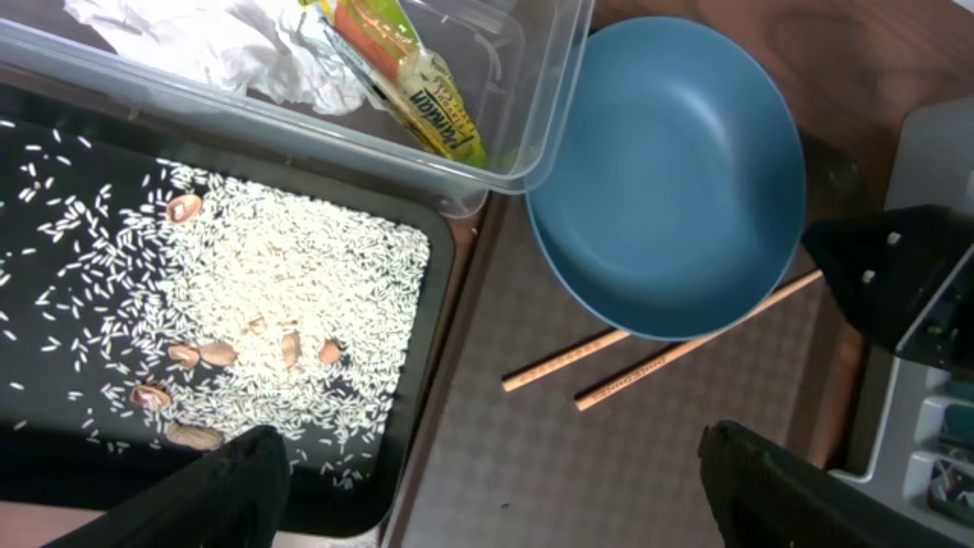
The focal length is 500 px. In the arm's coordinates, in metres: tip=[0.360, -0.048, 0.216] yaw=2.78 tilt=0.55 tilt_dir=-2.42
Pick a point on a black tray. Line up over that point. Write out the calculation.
Black tray: pixel (58, 471)
Going straight down, the gripper lands at: (388, 337)
Error right in the image ≈ -0.170 m
Error up in the image ≈ -0.068 m
Image right, in the arm's axes = (cos(yaw), sin(yaw)) = (cos(2.78), sin(2.78)) = (-0.935, 0.354)
Image up, in the arm's axes = (-sin(yaw), cos(yaw)) = (-0.354, -0.935)
Move = error right × image right + error up × image up = -0.170 × (-0.935, 0.354) + (-0.068) × (-0.354, -0.935) = (0.183, 0.003) m
Target = tip + move = (0.360, -0.048) + (0.183, 0.003) = (0.543, -0.045) m
Length of the move = √(0.183² + 0.003²) = 0.183 m
Lined up already (within 0.02 m)? 0.183 ≥ 0.02, so no
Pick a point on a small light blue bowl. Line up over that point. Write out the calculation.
Small light blue bowl: pixel (667, 203)
Going straight down, the gripper lands at: (388, 337)
Error right in the image ≈ 0.195 m
Error up in the image ≈ 0.094 m
Image right, in the arm's axes = (cos(yaw), sin(yaw)) = (cos(2.78), sin(2.78)) = (-0.935, 0.354)
Image up, in the arm's axes = (-sin(yaw), cos(yaw)) = (-0.354, -0.935)
Move = error right × image right + error up × image up = 0.195 × (-0.935, 0.354) + 0.094 × (-0.354, -0.935) = (-0.216, -0.019) m
Target = tip + move = (0.360, -0.048) + (-0.216, -0.019) = (0.144, -0.067) m
Length of the move = √((-0.216)² + (-0.019)²) = 0.217 m
Lined up already (within 0.02 m)? 0.217 ≥ 0.02, so no
